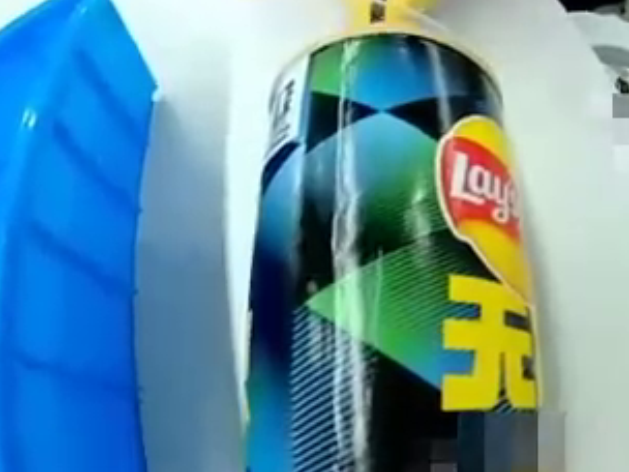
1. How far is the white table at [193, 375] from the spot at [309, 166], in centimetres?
8.7 centimetres
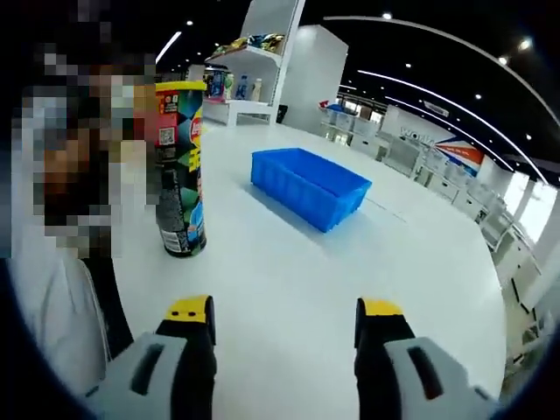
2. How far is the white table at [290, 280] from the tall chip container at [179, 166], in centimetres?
18.5 centimetres
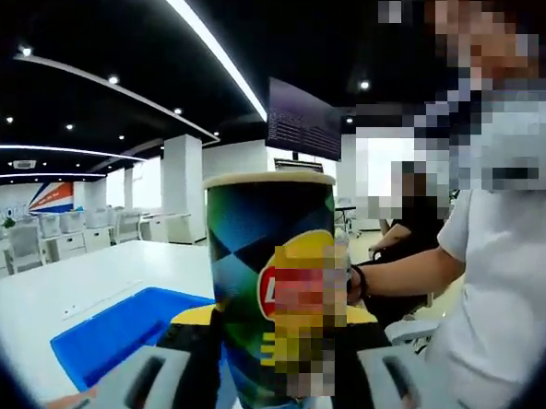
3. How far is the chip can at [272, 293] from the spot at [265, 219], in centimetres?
3.0 centimetres
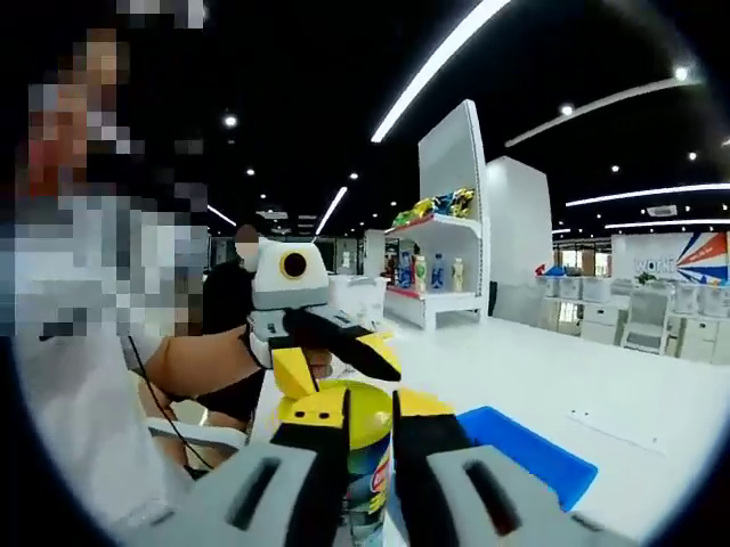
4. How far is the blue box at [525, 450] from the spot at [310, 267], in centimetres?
36.2 centimetres
